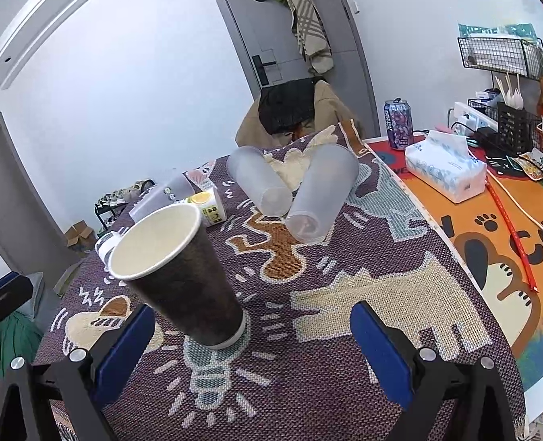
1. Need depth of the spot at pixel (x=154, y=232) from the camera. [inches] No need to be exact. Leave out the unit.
8
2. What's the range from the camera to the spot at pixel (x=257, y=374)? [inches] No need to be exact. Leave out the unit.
8
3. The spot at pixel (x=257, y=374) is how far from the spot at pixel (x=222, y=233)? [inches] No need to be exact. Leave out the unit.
10
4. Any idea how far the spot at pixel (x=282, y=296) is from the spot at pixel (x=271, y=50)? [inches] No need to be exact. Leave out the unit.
69
